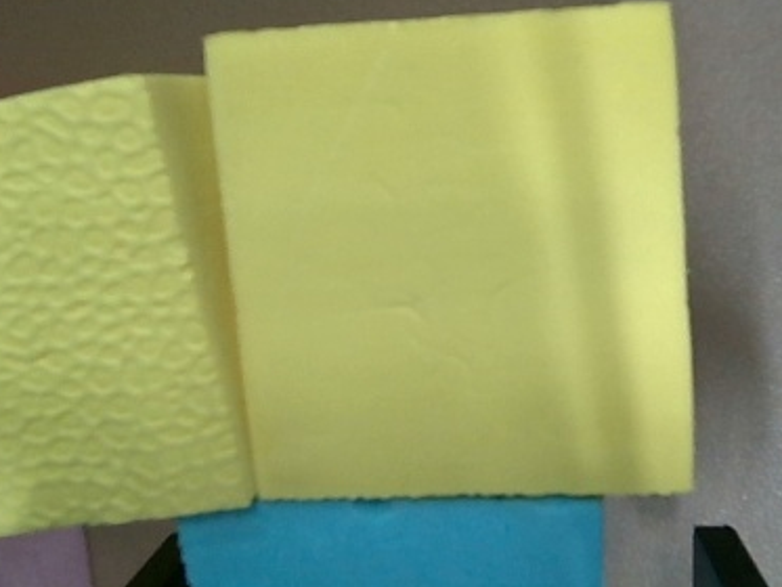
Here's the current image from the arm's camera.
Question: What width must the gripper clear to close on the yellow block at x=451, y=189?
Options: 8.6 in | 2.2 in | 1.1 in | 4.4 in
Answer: 2.2 in

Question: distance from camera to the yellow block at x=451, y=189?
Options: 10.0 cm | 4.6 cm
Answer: 10.0 cm

